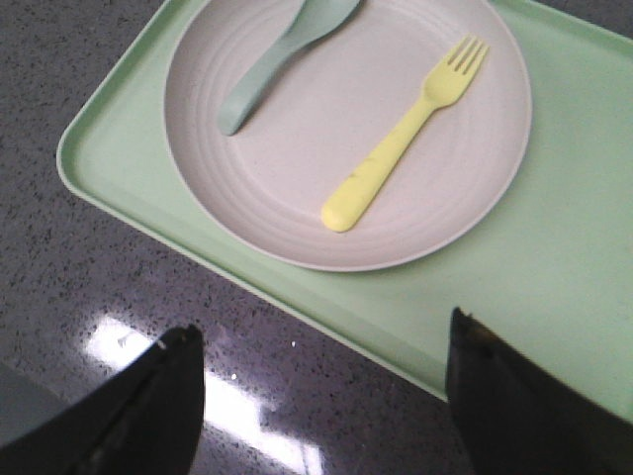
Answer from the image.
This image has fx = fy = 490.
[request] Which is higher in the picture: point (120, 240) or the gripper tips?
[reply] Point (120, 240)
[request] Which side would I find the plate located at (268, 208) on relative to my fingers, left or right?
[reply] Left
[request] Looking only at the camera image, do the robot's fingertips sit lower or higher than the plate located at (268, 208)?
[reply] Lower
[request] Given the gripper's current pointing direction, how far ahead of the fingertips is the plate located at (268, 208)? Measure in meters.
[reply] 0.192 meters
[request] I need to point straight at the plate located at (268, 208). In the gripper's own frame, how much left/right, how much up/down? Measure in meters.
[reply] 0.033 meters to the left, 0.026 meters down
